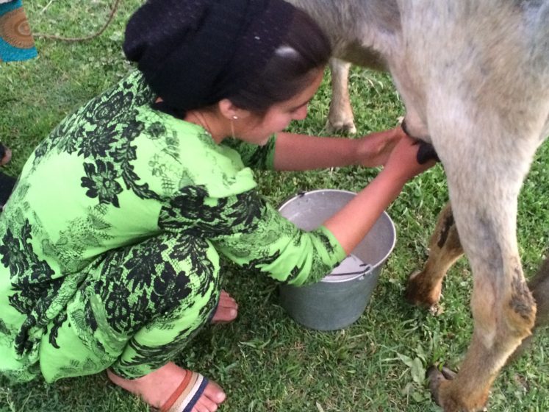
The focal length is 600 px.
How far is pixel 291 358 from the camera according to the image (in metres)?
2.48

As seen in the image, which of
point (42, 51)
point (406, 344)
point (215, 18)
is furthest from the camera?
point (42, 51)

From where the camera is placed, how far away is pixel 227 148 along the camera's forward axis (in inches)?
80.0

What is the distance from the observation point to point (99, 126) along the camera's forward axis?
1808 millimetres

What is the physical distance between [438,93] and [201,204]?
758 mm

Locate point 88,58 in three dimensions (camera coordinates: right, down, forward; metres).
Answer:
(-1.26, -1.00, 4.03)

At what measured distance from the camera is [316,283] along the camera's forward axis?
2215 millimetres

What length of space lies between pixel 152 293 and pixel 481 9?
4.05 feet

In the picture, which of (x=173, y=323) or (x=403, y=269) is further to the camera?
(x=403, y=269)

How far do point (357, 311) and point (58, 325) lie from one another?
1.20m

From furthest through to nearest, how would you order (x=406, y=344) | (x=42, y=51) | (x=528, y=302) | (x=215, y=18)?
(x=42, y=51)
(x=406, y=344)
(x=528, y=302)
(x=215, y=18)

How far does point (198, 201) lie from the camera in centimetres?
168

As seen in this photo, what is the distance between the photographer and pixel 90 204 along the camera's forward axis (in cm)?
174

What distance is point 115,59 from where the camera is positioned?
13.2 feet

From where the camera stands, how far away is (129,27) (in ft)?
5.45

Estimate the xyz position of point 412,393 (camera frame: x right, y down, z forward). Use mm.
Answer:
(551, 748, 2375)

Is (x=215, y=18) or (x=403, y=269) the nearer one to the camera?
(x=215, y=18)

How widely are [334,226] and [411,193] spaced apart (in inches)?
47.7

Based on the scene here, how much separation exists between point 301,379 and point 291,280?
26.9 inches

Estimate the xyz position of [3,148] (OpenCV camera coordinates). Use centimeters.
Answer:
(-149, -32, 327)

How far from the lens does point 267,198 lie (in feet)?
10.1

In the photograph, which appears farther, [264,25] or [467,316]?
[467,316]

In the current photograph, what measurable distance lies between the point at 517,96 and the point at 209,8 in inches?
33.5
